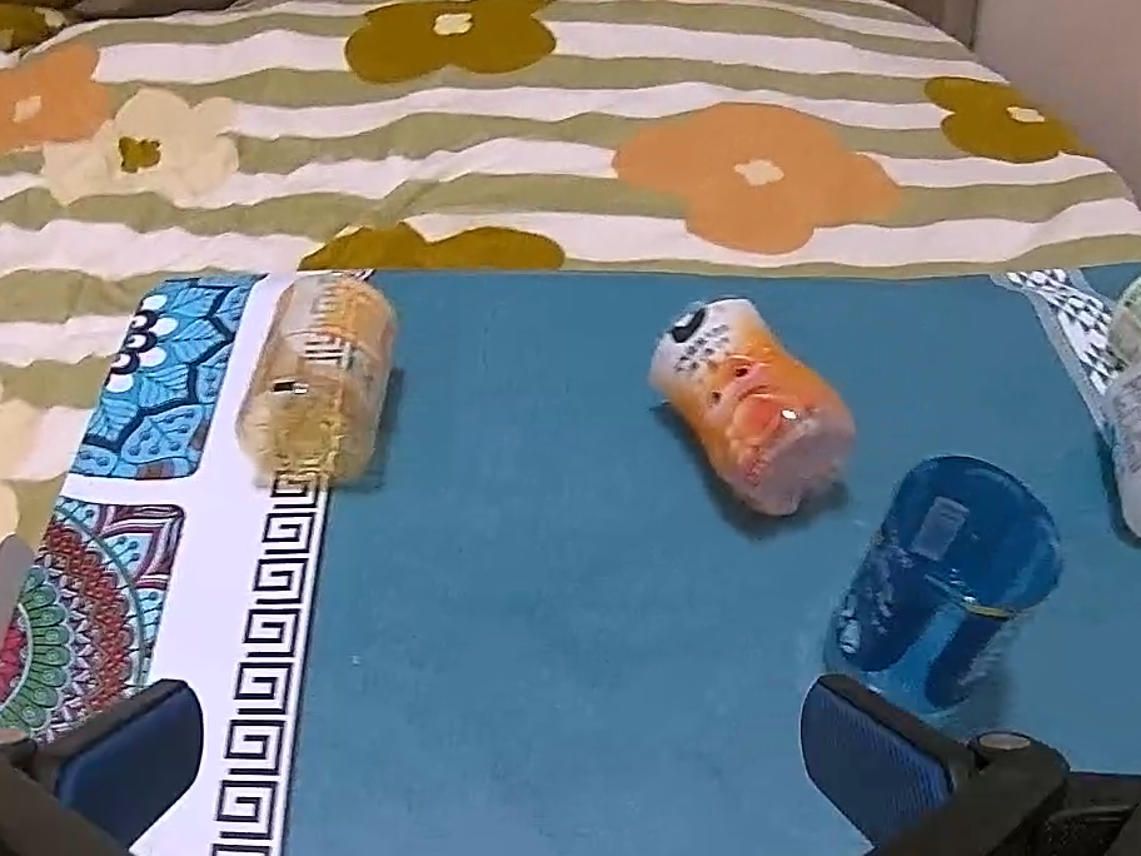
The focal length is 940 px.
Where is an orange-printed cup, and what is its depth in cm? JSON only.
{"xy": [766, 417], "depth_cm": 35.3}
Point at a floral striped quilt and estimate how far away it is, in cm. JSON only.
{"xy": [1, 169], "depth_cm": 97.9}
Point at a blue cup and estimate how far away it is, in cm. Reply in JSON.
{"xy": [967, 553], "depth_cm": 31.5}
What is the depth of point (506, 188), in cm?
88.5
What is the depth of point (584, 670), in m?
0.35
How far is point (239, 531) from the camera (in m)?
0.39
